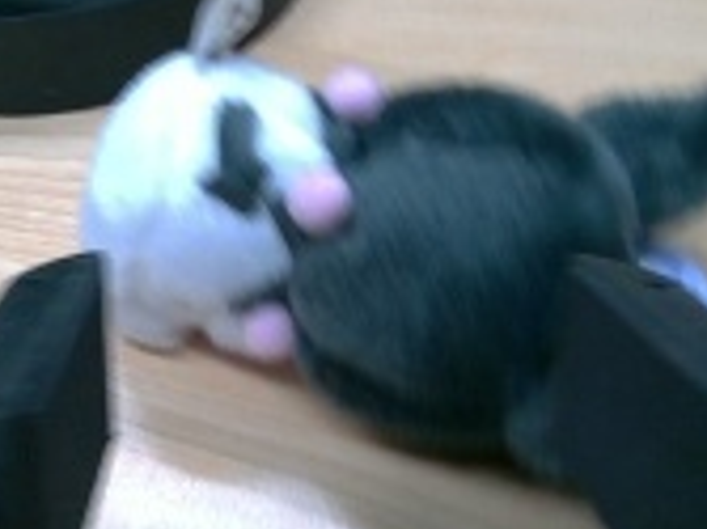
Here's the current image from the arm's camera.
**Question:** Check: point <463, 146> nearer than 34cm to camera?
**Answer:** Yes.

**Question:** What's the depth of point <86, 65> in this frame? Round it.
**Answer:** 24cm.

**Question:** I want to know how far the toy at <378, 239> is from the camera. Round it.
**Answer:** 15cm.

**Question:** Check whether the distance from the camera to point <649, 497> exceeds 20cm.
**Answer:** No.

